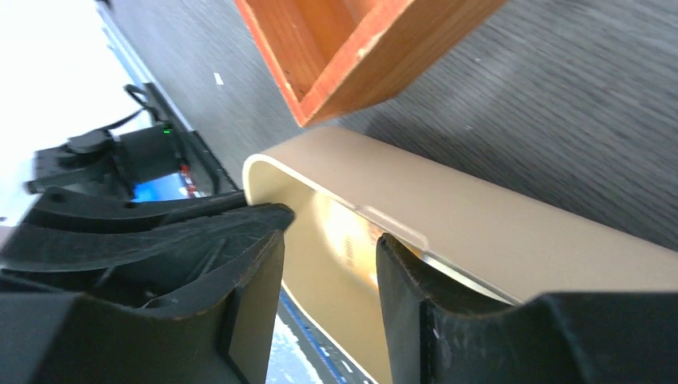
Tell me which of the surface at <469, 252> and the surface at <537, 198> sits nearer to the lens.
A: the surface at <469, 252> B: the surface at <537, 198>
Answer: A: the surface at <469, 252>
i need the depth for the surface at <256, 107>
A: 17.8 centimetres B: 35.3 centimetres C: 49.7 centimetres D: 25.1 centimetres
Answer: D: 25.1 centimetres
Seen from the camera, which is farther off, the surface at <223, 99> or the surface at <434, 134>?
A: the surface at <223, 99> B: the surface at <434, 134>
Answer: A: the surface at <223, 99>
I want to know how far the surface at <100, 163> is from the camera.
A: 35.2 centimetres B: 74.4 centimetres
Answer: A: 35.2 centimetres
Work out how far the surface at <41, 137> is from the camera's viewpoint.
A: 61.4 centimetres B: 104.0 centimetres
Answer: A: 61.4 centimetres
